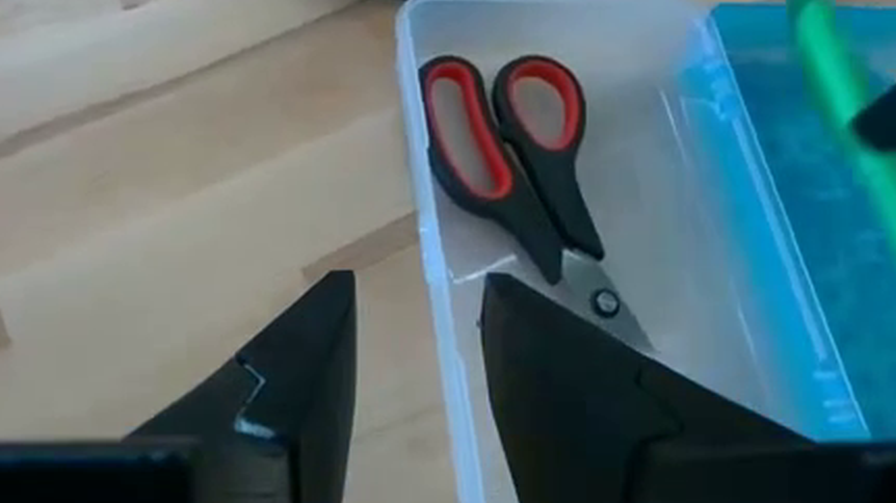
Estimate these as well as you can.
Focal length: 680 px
From the jaws, how far left or right is the green pen? Measure in centimeters. right 12.6
Would a 5 cm advance of the TCP along its approach vector fall short of the green pen? Yes
Please report the up or down distance, in the wrist camera image, between the gripper's pointing line and the green pen. Measure in centimeters. up 2.0
